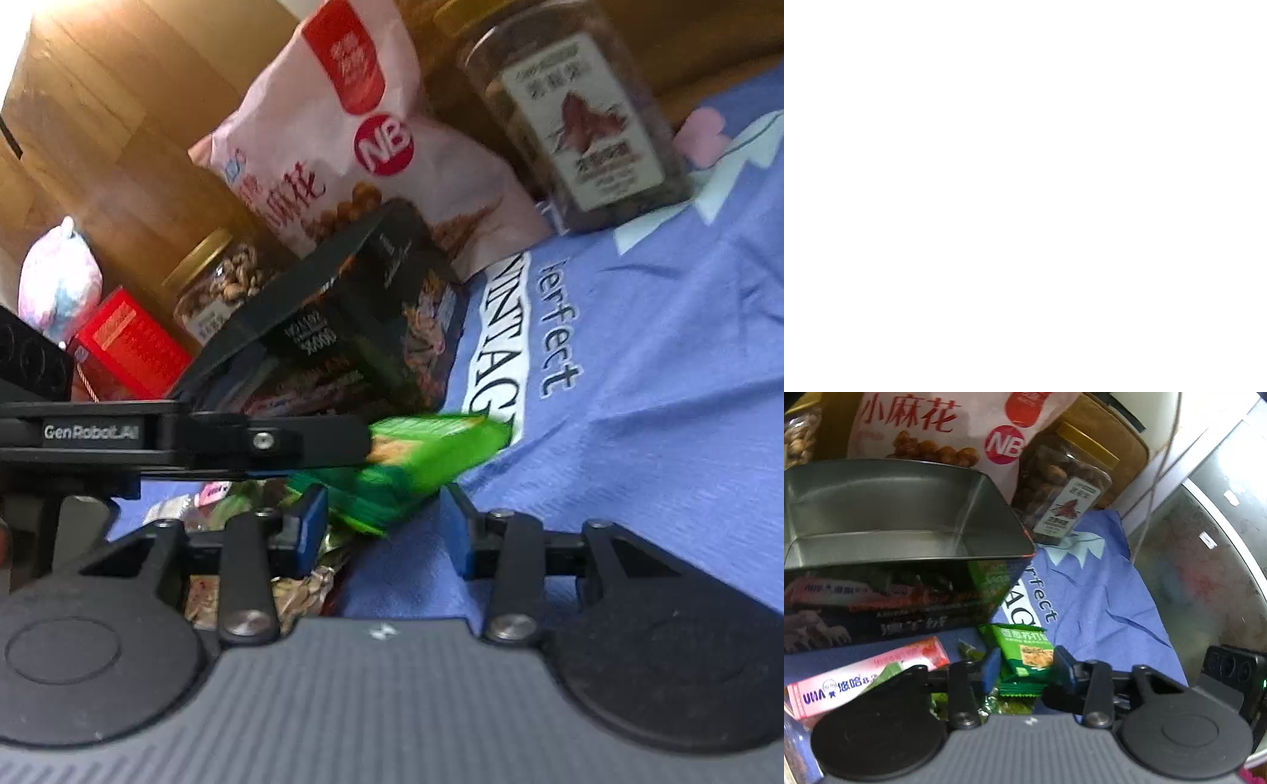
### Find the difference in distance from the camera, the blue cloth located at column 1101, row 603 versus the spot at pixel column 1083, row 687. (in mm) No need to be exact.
176 mm.

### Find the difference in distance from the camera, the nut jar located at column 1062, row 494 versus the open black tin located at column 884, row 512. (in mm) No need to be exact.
84 mm.

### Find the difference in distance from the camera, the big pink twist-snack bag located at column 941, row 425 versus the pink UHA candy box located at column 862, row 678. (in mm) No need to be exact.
41 mm.

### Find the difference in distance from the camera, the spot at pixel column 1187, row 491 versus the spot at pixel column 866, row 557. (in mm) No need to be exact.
204 mm.

